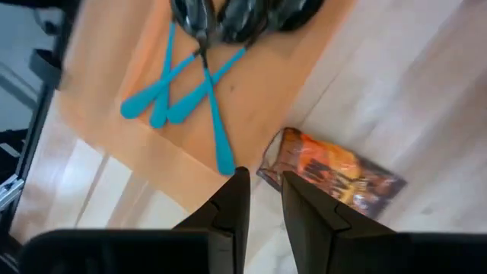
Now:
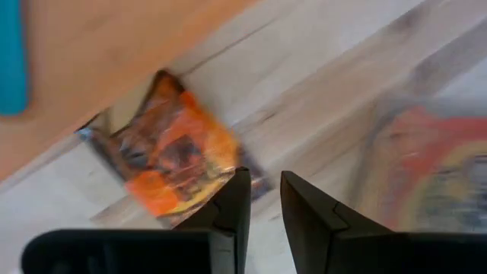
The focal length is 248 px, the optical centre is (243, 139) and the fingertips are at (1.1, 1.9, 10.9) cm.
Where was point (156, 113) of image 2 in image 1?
[289, 150]
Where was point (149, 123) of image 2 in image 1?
[287, 157]
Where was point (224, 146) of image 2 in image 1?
[345, 159]
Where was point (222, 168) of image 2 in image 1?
[349, 176]
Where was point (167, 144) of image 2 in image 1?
[304, 167]
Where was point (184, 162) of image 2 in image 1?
[319, 177]
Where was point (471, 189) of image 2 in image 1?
out of view
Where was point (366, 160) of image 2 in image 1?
out of view
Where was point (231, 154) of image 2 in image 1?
[354, 164]
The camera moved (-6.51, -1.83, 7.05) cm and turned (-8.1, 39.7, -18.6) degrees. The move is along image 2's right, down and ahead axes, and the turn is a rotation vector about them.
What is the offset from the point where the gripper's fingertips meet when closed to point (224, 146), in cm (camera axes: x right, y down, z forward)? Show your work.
In image 1: (345, 159)
Lens distortion: small
Corrected for the turn = (345, 159) rotated by (8.1, -39.7, 18.6) degrees = (163, 125)
Parallax in x = 163 - 224 = -61 px
Pixels from centre = 163 - 243 = -80 px
Depth = (focal length · move right - pixels from centre · move ahead) / parallax = (248 · (-6.51) - (-80) · 7.05) / (-61) = (-1614.48 - (-564)) / (-61) = -1050.48 / (-61) = 17.2 cm
Right of the camera = (x - centre x) · depth / focal length = (224 - 243) · 17.2 / 248 = -1.3 cm
Down from the camera = (y - centre y) · depth / focal length = (146 - 139) · 17.2 / 248 = 0.5 cm
From the fingertips = (right, down, depth) - fingertips = (-1.3, 0.5, 17.2) - (1.1, 1.9, 10.9) = (-2.4, -1.4, 6.3) cm
Would closing now pinch that exact spot? no
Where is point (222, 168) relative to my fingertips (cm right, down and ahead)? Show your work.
In image 1: (349, 176)
Lens distortion: small
Corrected for the turn = (349, 176) rotated by (8.1, -39.7, 18.6) degrees = (161, 142)
Parallax in x = 161 - 222 = -61 px
Pixels from centre = 161 - 243 = -82 px
Depth = (focal length · move right - pixels from centre · move ahead) / parallax = (248 · (-6.51) - (-82) · 7.05) / (-61) = (-1614.48 - (-578.1)) / (-61) = -1036.38 / (-61) = 17.0 cm
Right of the camera = (x - centre x) · depth / focal length = (222 - 243) · 17.0 / 248 = -1.4 cm
Down from the camera = (y - centre y) · depth / focal length = (168 - 139) · 17.0 / 248 = 2.0 cm
From the fingertips = (right, down, depth) - fingertips = (-1.4, 2.0, 17.0) - (1.1, 1.9, 10.9) = (-2.5, 0.1, 6.1) cm
Would closing now pinch that exact spot? no
